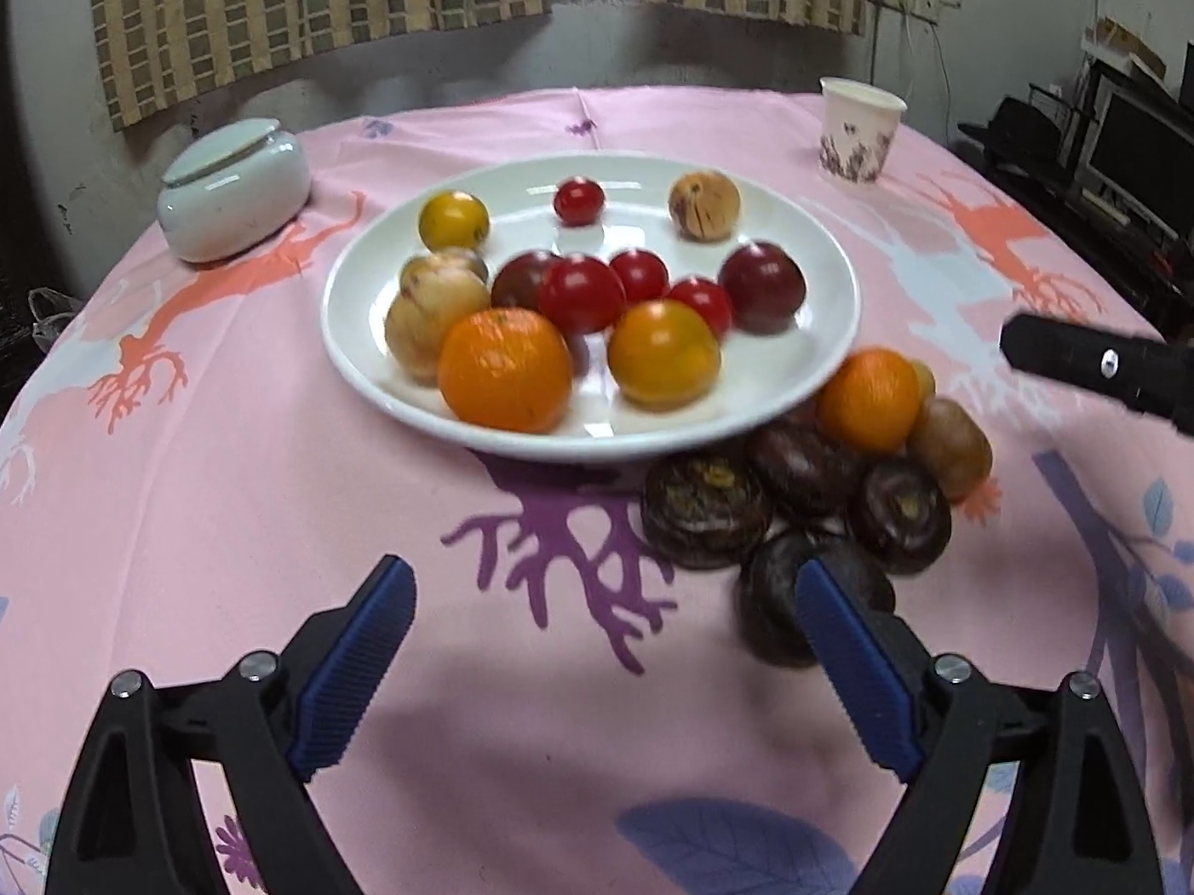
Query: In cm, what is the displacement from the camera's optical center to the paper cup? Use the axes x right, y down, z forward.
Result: 19.6, -22.6, 31.8
